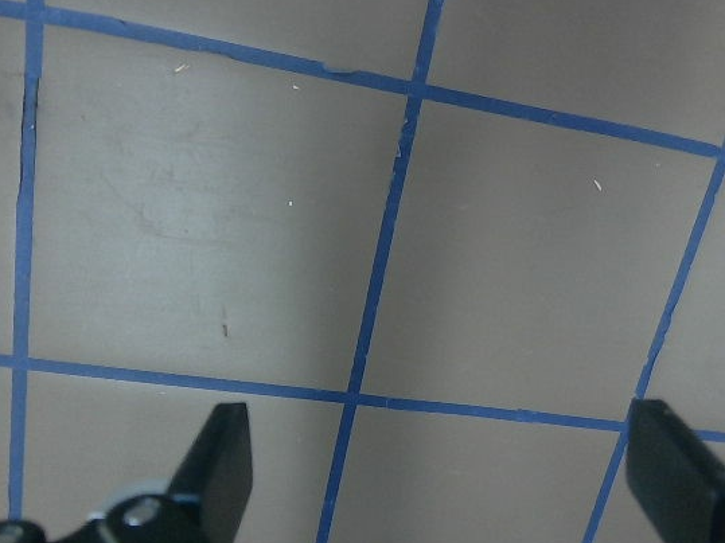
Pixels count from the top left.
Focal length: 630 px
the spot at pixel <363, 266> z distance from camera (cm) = 46.8
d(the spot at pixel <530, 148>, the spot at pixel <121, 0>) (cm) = 28.8
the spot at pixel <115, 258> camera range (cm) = 44.4
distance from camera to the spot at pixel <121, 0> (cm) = 38.9
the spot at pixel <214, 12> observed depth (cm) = 39.8
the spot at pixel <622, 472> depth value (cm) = 56.6
